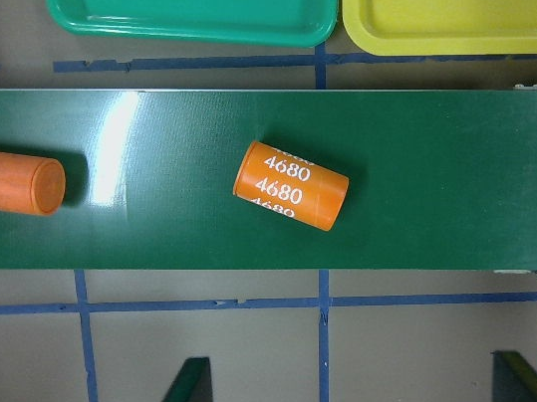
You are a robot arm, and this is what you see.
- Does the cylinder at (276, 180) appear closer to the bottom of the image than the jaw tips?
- no
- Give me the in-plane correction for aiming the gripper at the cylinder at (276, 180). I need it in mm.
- 42 mm left, then 50 mm up
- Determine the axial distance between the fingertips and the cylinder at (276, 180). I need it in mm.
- approximately 196 mm
